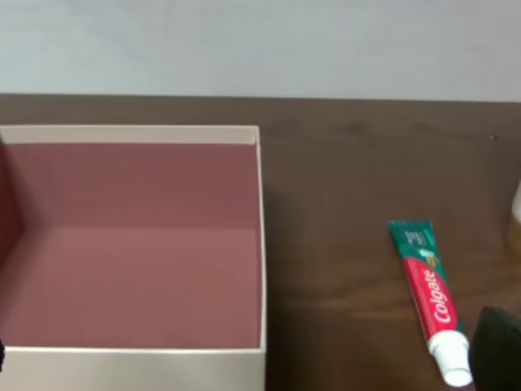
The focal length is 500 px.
- Is nudging the toothpaste tube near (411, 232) to the left in the camera frame the way to close the gap between it and the gripper?
- yes
- If the toothpaste tube were moved to the opposite side of the gripper, would it then be to the left of the gripper from the camera's view?
- yes
- In a left-to-right scan of the image, is the box near (86, 223) met after or before the midpoint?
- before
